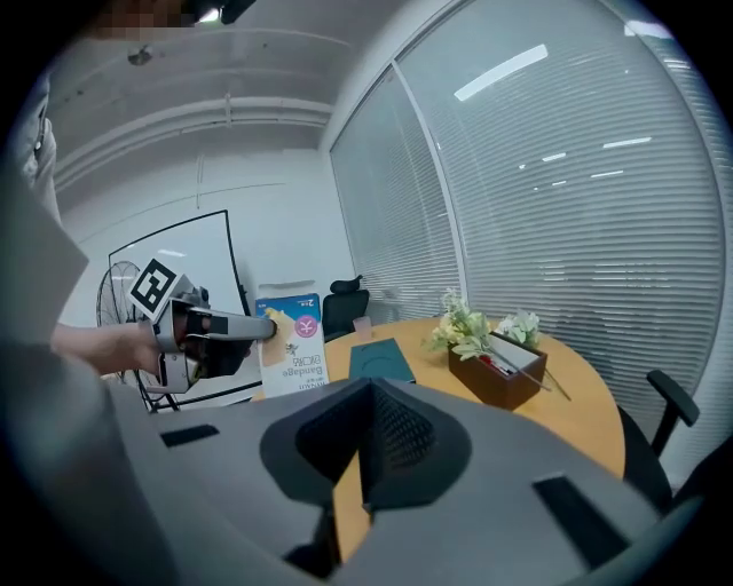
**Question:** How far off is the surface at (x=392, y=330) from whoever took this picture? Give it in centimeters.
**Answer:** The camera is 81.8 centimeters from the surface at (x=392, y=330).

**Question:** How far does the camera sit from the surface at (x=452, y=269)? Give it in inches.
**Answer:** 31.8 inches.

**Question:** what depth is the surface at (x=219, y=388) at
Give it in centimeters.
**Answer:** I'd say 115.4 centimeters.

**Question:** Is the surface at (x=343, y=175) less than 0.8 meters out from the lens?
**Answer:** No

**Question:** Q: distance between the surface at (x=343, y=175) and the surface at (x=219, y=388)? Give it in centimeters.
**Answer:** The distance is about 226.8 centimeters.

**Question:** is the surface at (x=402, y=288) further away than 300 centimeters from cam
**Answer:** No

